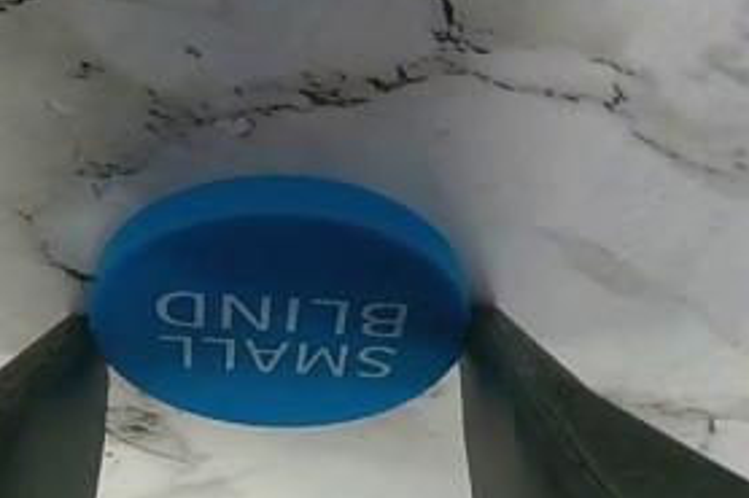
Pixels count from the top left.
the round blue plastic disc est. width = 5 cm.
